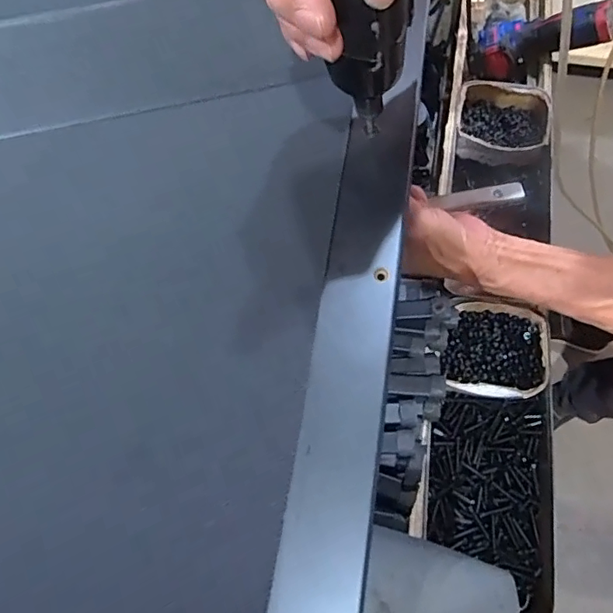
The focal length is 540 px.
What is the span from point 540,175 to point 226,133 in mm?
459

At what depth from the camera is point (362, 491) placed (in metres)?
0.294

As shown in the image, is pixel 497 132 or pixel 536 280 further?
pixel 497 132

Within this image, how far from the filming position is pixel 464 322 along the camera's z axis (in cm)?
60.1

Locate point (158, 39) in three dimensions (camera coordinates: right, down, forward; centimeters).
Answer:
(-10.8, -20.0, 41.0)

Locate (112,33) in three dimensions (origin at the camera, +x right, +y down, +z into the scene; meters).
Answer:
(-0.142, -0.204, 0.413)

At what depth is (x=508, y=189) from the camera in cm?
44.8

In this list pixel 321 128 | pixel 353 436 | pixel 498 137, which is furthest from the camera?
pixel 498 137

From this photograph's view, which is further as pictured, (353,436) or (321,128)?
(321,128)

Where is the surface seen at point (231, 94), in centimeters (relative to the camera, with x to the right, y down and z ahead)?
(-5.2, -15.2, 38.7)

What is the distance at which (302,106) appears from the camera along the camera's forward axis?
0.373 metres

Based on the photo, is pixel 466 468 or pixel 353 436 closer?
pixel 353 436

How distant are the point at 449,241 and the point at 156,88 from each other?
24.1cm

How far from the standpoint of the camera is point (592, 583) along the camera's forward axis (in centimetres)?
98.3

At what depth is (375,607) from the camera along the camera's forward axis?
0.316 meters

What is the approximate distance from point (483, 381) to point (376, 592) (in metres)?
0.320

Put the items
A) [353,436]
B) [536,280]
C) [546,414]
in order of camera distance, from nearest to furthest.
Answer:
1. [353,436]
2. [536,280]
3. [546,414]

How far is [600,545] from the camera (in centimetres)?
101.6

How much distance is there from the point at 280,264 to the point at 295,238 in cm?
2.0

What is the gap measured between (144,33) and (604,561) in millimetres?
1152

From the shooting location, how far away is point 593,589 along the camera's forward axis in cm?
98.2

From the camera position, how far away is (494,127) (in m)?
0.698

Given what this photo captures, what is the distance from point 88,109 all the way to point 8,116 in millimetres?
53
